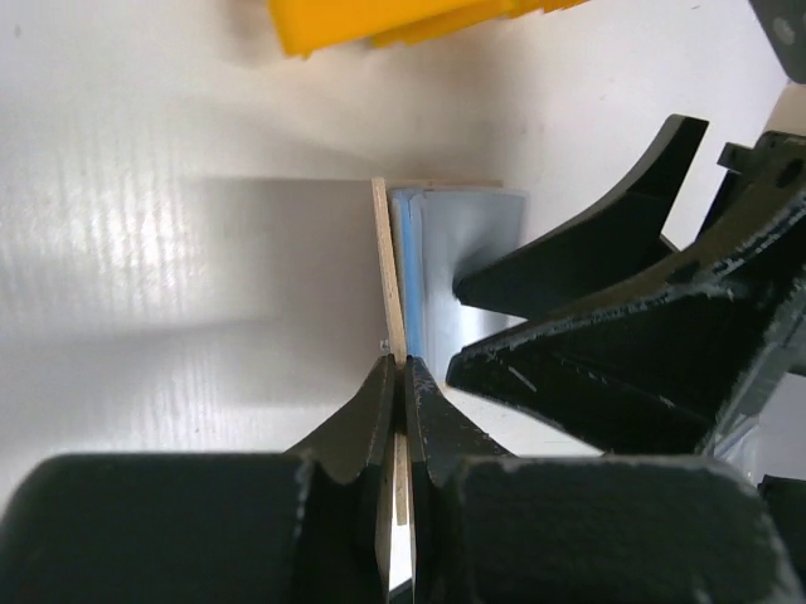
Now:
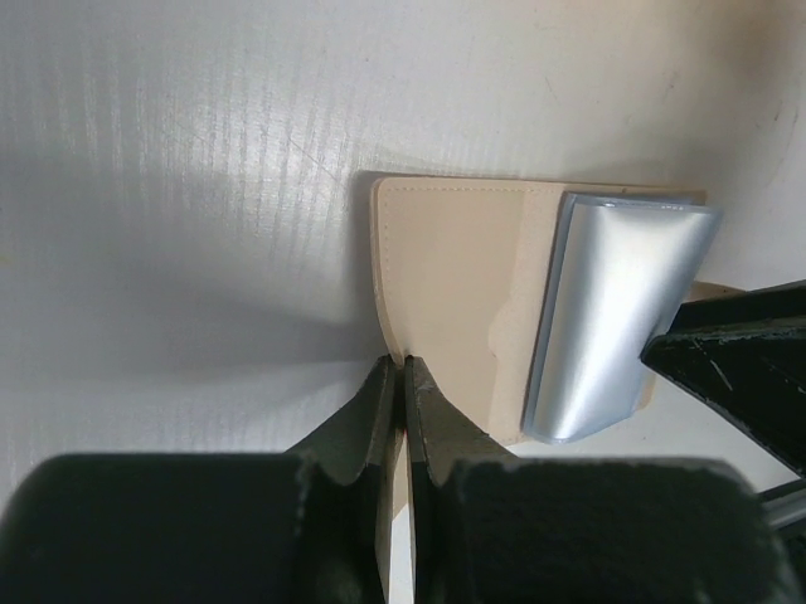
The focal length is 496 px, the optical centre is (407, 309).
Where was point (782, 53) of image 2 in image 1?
[508, 85]
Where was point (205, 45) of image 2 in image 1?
out of view
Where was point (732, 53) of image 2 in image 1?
[464, 94]
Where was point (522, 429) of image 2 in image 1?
hidden
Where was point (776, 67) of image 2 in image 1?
[507, 96]
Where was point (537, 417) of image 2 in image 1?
hidden
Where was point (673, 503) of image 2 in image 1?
on the gripper
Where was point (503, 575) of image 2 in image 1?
on the gripper
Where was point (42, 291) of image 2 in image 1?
out of view
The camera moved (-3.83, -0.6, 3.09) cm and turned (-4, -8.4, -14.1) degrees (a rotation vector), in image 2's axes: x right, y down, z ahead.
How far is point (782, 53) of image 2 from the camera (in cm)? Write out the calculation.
Same point in image 1: (508, 85)
Lens distortion: small
Without the rotation = (508, 85) rotated by (4, 8.4, 14.1) degrees = (653, 73)
Parallax in x = 653 - 782 = -129 px
Pixels from centre = 653 - 407 = 246 px
Depth = (focal length × move right - pixels from centre × move ahead) / parallax = (496 × (-3.83) - 246 × 3.09) / (-129) = (-1899.68 - 760.14) / (-129) = -2659.82 / (-129) = 20.6 cm
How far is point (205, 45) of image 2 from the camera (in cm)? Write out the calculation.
Same point in image 1: out of view, so can't triangulate
Depth by eye ≈ 10.3 cm
